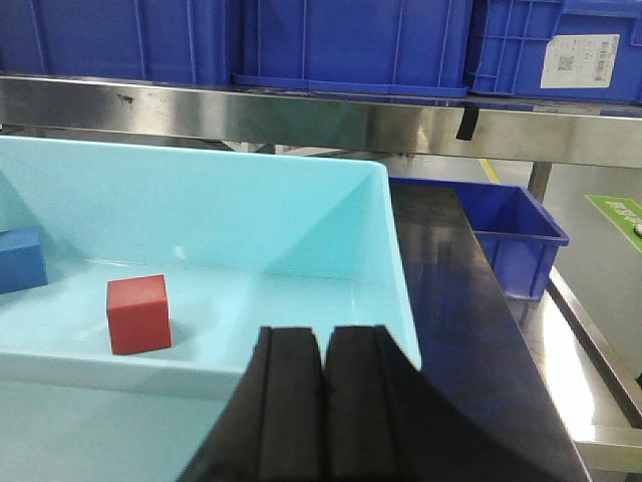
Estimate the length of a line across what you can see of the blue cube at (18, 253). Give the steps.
Real size ≈ 4.5 cm
Opposite edges: (15, 229), (24, 289)
Size in pixels = √((24 − 15)² + (289 − 229)²) = 61 px
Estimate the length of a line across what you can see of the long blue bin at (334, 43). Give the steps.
Real size ≈ 32.1 cm
Opposite edges: (244, 40), (466, 48)
Size in pixels = √((466 − 244)² + (48 − 40)²) = 222 px
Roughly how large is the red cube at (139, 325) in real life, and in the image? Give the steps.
Real size ≈ 4.5 cm
Opposite edges: (133, 279), (143, 351)
Size in pixels = √((143 − 133)² + (351 − 279)²) = 73 px
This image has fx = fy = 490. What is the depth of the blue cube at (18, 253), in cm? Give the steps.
Depth = focal length × real size / size in pixels = 490 × 4.5 / 61 = 36.1 cm
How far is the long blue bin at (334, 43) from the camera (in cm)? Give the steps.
Depth = focal length × real size / size in pixels = 490 × 32.1 / 222 = 70.9 cm
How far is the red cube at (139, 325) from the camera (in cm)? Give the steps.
Depth = focal length × real size / size in pixels = 490 × 4.5 / 73 = 30.2 cm
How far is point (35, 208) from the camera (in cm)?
39.8
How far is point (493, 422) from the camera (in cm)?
27.6
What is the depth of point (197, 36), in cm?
62.9
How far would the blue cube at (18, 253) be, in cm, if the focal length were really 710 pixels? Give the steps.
Depth = focal length × real size / size in pixels = 710 × 4.5 / 61 = 52.4 cm
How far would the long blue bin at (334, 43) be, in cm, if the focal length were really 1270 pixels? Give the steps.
Depth = focal length × real size / size in pixels = 1270 × 32.1 / 222 = 183.6 cm
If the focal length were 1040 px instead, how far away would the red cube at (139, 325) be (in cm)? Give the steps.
Depth = focal length × real size / size in pixels = 1040 × 4.5 / 73 = 64.1 cm
